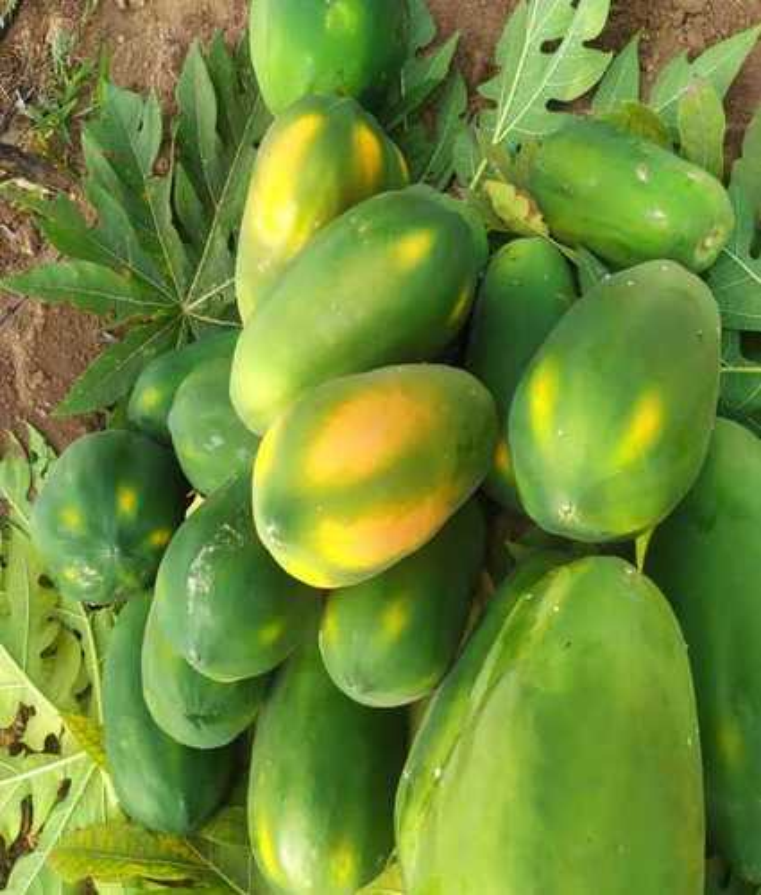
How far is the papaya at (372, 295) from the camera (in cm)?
106.3
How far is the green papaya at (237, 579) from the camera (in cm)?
107.0
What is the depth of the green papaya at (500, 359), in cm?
112.7
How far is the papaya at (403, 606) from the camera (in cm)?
104.5
